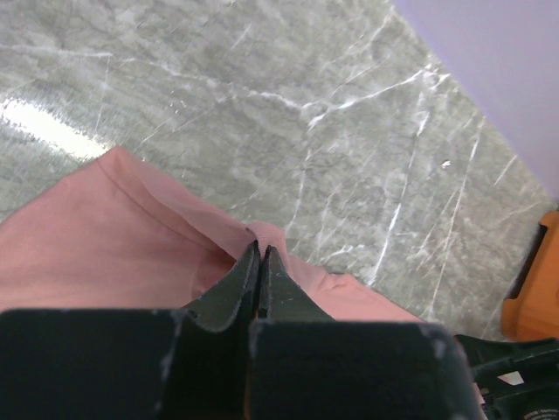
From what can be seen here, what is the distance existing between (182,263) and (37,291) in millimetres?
97

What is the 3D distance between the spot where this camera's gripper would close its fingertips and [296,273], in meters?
0.176

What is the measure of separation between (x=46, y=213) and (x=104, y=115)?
0.249 feet

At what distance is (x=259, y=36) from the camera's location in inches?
11.09

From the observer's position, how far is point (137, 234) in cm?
25.4

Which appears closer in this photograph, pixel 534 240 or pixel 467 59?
pixel 467 59

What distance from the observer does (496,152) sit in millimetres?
452

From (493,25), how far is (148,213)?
1.182ft

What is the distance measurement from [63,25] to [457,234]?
44.7 centimetres

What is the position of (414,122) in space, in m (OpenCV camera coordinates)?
(0.150, -0.098, 0.375)

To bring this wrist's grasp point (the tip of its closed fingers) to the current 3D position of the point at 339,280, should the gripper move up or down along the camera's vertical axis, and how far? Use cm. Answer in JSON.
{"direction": "down", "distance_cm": 5.1}

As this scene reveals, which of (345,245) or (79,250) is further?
(345,245)

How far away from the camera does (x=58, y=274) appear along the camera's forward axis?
0.233 meters

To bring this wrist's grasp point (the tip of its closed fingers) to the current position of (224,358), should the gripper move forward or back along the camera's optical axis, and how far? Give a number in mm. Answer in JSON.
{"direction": "back", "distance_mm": 99}

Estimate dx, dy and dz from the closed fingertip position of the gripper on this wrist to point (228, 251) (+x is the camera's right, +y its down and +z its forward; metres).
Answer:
(-0.034, 0.014, 0.127)

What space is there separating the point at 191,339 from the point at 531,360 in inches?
16.91

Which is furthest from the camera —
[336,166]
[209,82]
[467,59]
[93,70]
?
[467,59]

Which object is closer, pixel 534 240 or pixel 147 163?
pixel 147 163

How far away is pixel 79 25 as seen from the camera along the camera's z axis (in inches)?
8.78

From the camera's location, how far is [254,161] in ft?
0.955

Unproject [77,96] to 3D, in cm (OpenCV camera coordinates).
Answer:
(-13.5, -7.7, 22.6)

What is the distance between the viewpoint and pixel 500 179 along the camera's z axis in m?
0.463

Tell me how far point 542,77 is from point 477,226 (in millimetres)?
186

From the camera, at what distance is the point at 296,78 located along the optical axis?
0.302 metres

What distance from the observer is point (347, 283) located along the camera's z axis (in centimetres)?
35.0

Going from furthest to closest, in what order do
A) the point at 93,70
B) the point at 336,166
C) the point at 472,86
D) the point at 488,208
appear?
the point at 488,208 > the point at 472,86 > the point at 336,166 > the point at 93,70

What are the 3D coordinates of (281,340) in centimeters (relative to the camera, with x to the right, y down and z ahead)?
(0.0, 1.2, 3.2)
